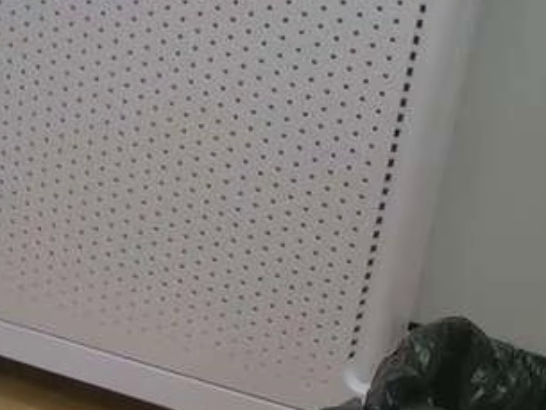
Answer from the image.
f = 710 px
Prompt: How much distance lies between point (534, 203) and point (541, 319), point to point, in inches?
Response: Approximately 7.4 in.

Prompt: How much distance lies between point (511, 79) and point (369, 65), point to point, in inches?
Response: Approximately 19.6 in.

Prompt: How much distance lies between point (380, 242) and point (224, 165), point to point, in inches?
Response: Approximately 6.7 in.

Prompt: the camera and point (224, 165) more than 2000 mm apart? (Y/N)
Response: N.

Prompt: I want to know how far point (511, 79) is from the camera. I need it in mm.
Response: It's 1053 mm away.

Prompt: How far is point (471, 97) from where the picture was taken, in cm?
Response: 106.2 cm.

